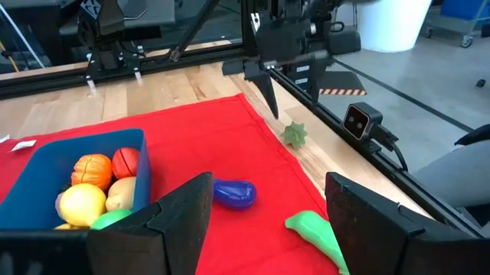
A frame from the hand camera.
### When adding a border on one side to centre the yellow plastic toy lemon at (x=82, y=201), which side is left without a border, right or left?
right

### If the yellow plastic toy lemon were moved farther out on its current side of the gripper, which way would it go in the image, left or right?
left

